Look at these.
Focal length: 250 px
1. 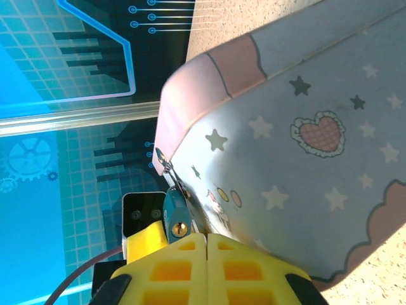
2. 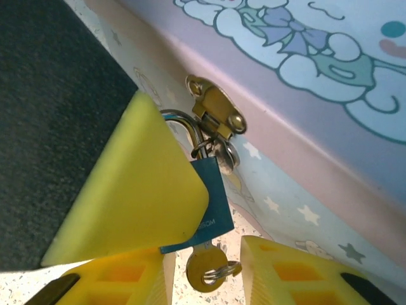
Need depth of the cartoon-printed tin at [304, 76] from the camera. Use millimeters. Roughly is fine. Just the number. 52
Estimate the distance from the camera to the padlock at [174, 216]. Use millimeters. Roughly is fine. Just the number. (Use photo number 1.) 131
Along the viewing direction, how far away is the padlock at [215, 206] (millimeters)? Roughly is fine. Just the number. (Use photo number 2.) 76
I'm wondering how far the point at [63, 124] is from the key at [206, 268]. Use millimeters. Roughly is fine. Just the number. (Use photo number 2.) 65
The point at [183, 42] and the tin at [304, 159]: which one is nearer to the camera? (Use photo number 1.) tin at [304, 159]
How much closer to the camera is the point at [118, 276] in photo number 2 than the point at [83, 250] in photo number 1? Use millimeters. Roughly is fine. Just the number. 619
